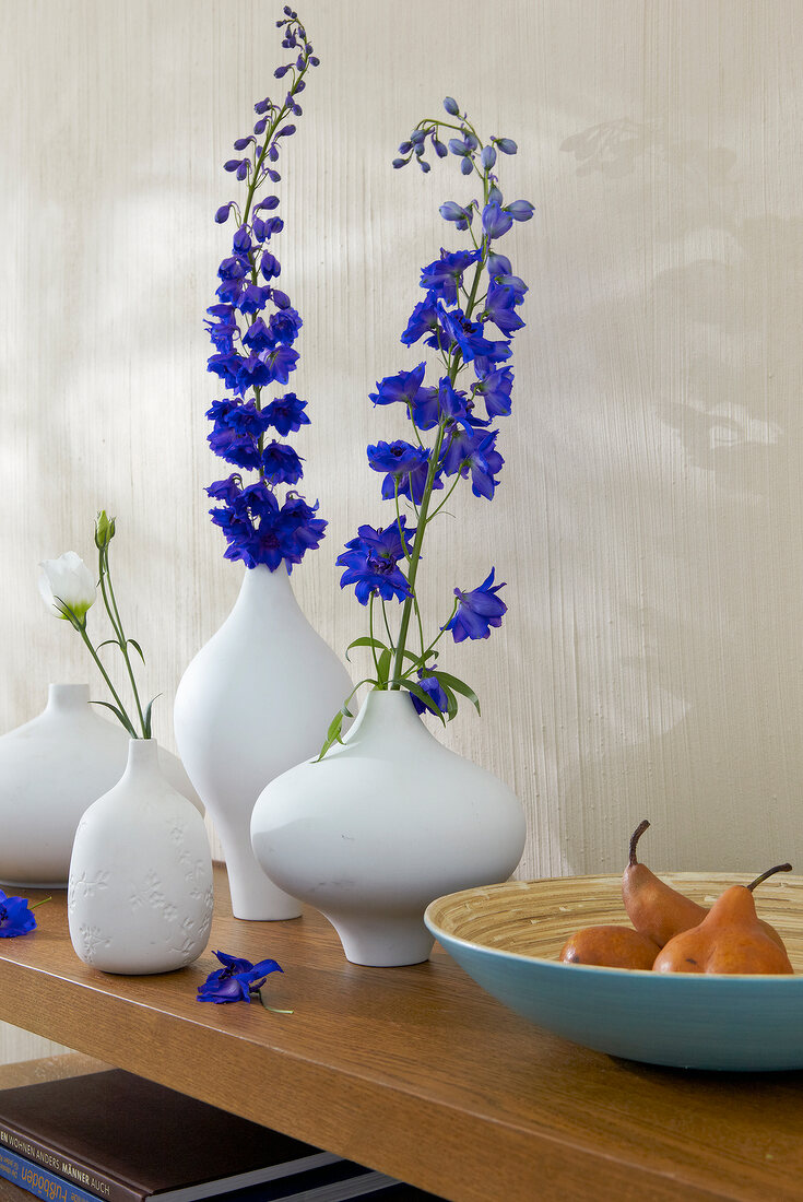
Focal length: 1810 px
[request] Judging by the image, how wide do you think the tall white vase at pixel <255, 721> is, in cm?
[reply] 10 cm
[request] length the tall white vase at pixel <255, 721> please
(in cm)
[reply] 23 cm
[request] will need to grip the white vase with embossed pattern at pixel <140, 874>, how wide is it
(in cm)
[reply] 8 cm
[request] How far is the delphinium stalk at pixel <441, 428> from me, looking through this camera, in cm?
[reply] 112 cm
